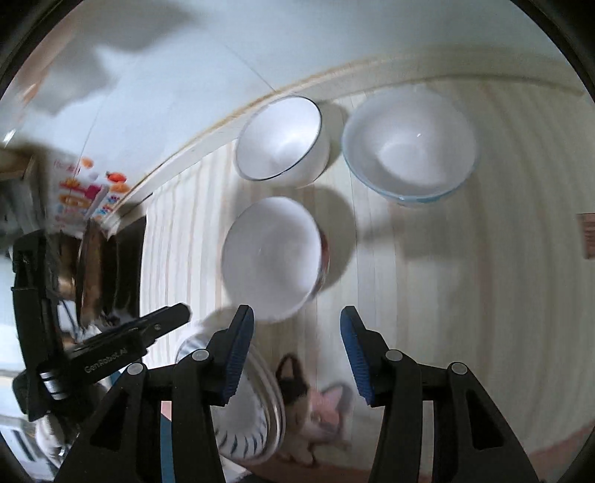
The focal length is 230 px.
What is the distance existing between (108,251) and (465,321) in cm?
71.0

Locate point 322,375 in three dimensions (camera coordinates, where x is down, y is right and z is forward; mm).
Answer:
(134, 28, 228)

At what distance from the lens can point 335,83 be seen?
0.241 m

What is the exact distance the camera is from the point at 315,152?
0.217 m

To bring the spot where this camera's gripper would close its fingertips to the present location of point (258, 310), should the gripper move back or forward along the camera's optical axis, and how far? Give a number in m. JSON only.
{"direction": "forward", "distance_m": 0.086}

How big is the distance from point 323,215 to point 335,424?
9.63 inches

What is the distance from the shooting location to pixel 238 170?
0.248 m

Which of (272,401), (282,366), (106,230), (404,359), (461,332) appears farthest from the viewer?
(106,230)

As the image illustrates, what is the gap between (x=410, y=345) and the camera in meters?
0.189

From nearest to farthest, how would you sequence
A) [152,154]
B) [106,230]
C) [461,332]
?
[461,332]
[152,154]
[106,230]

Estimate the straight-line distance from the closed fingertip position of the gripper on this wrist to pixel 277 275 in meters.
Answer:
0.118

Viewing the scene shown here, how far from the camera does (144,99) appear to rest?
0.750 ft

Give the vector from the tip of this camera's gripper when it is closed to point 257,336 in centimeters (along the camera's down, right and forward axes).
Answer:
(6.8, -5.2, 14.7)

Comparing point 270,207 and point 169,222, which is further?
point 169,222

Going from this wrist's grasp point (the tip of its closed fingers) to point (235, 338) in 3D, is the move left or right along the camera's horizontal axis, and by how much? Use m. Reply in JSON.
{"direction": "left", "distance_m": 0.026}

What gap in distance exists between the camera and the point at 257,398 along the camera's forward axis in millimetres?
216

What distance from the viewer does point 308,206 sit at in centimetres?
26.7

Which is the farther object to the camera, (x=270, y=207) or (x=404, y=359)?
(x=270, y=207)

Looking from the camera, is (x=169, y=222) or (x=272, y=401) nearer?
(x=272, y=401)

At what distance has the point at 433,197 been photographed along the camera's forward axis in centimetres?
14.8

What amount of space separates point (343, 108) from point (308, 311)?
26.5 cm

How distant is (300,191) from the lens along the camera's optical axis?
276 mm

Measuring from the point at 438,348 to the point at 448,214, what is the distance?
0.130 m

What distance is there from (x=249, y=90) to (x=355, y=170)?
21.9cm

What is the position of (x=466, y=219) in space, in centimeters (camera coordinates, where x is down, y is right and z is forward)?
(-3.3, 16.5, 17.7)

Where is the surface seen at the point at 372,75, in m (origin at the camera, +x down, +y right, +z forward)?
(-0.232, 0.097, 0.219)

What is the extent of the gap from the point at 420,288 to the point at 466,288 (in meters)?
0.048
